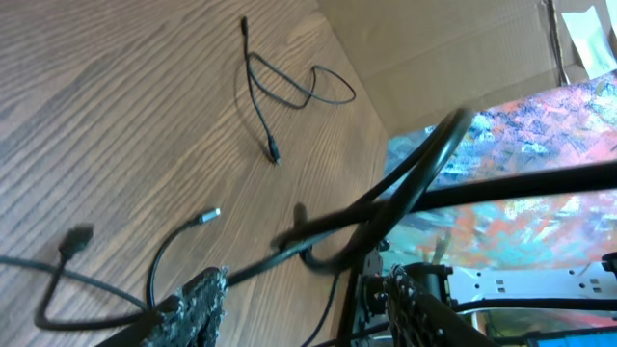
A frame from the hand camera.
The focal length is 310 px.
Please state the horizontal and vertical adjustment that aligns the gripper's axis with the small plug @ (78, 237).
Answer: left 0.184 m / down 0.082 m
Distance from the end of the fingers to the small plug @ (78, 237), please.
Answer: 0.239 m
